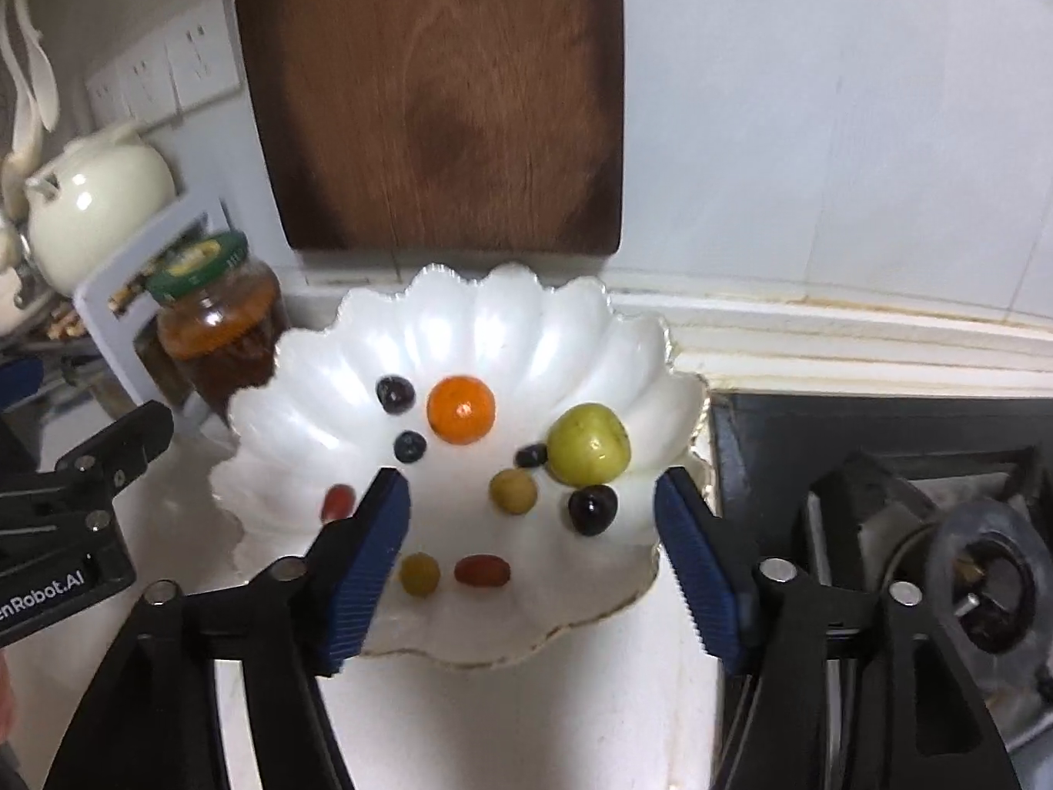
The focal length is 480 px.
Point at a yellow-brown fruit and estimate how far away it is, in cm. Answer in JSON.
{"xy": [514, 491], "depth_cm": 25.9}
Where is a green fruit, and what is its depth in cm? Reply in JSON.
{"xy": [589, 443], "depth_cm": 24.8}
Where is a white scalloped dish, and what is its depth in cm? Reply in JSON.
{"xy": [495, 295], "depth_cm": 35.7}
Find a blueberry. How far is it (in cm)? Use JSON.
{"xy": [410, 446], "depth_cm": 29.1}
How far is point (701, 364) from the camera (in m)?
0.355
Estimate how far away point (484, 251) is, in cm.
32.6
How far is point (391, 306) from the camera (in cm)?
34.7
